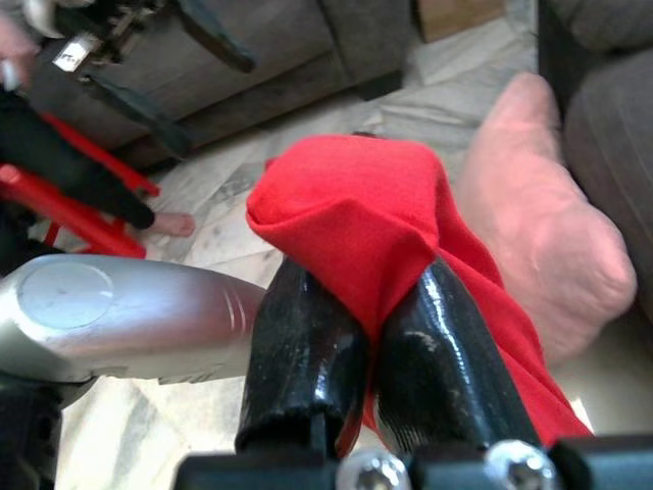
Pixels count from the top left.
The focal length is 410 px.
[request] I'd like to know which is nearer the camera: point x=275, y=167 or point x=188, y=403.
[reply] The nearer one is point x=275, y=167.
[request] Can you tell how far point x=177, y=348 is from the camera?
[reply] Estimated at 282 mm.
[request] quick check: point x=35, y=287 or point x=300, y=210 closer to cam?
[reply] Closer: point x=300, y=210
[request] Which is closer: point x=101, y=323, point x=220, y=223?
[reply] Point x=101, y=323 is closer to the camera.
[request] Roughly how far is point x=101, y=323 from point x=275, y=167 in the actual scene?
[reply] Straight line: 225 mm.
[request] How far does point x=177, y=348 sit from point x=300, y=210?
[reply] Approximately 255 mm.
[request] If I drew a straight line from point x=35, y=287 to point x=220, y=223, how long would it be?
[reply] Roughly 1015 mm in a straight line.
